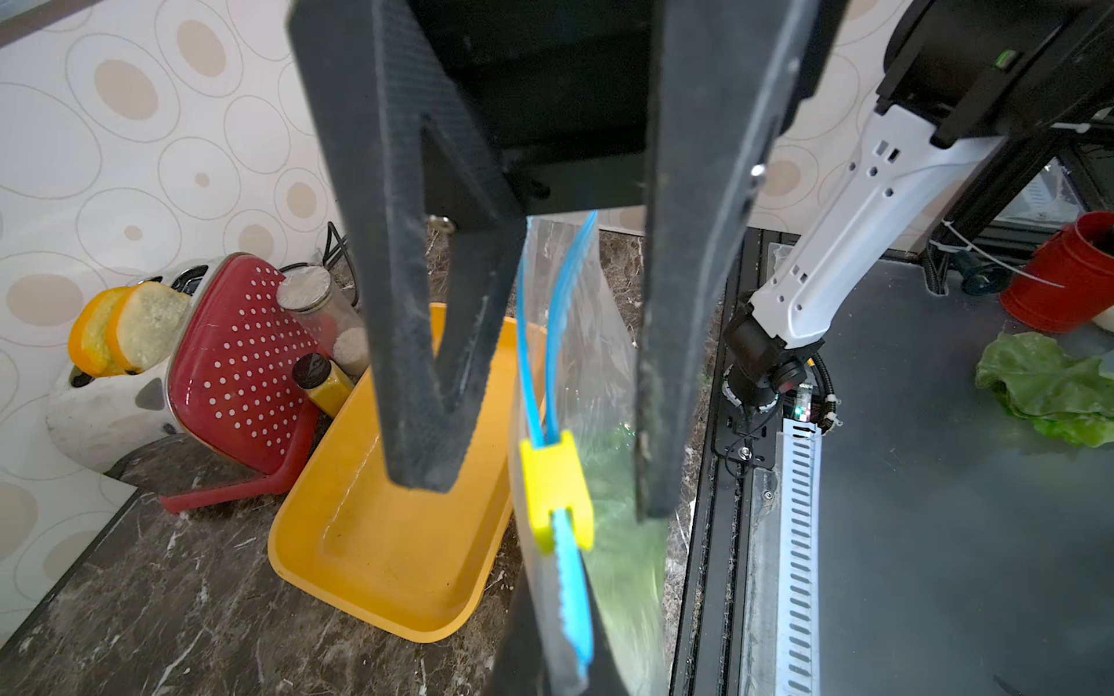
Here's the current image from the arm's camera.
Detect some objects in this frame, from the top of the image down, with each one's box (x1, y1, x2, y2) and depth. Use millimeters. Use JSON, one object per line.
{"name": "glass jar", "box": [277, 266, 370, 380], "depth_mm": 492}
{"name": "yellow sponge", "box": [106, 282, 191, 372], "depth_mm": 406}
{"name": "yellow plastic tray", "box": [268, 318, 516, 643], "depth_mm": 451}
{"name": "yellow black bottle", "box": [292, 353, 353, 418], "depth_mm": 495}

